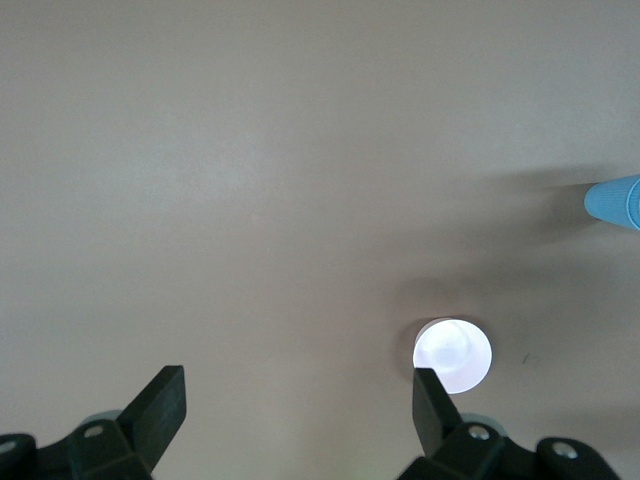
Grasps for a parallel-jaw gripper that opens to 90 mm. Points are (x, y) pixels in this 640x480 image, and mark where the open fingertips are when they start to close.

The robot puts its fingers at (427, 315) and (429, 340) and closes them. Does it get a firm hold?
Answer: No

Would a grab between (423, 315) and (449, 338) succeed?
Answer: Yes

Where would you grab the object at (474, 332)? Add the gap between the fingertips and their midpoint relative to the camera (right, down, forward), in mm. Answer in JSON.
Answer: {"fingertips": [[437, 338], [465, 304]], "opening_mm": 70, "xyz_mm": [204, 123, 616]}

